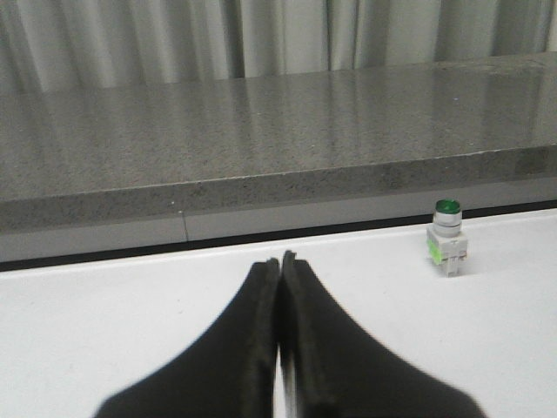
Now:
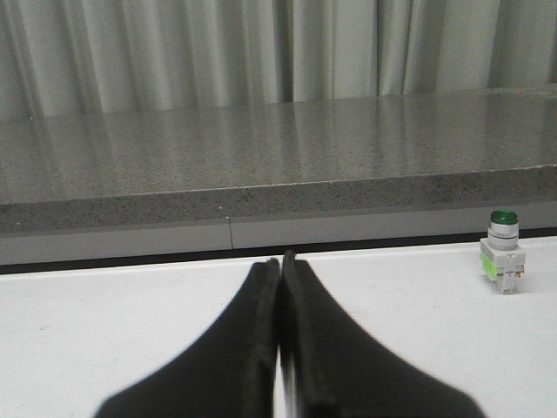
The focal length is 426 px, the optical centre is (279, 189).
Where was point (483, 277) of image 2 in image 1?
[429, 260]
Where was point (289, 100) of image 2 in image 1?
[240, 76]
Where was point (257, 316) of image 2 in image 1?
on the gripper
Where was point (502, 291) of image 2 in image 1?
[447, 274]
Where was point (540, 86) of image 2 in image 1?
[483, 60]
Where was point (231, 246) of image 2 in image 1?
[184, 238]
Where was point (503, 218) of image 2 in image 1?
[447, 207]
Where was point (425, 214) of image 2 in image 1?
[375, 200]
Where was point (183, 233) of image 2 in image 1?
[135, 229]
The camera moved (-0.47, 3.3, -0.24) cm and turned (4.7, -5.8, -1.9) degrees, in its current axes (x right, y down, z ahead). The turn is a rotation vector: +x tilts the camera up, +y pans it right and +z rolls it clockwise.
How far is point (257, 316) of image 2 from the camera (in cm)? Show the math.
Same point in image 1: it moves with the camera, so can't triangulate
Depth by eye ~ 8.8 cm
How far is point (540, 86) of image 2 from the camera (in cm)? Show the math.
Same point in image 1: (483, 60)
Lens distortion: small
Corrected for the turn = (483, 60) rotated by (-4.7, 5.8, 1.9) degrees = (538, 99)
Shift in y = 99 - 86 = 13 px
Pixels from centre = 99 - 189 = -90 px
Depth = (focal length * move down - pixels from centre * move ahead) / shift = (426 * 3.3 - (-90) * (-0.24)) / 13 = (1405.8 - 21.6) / 13 = 1384.2 / 13 = 106.5 cm
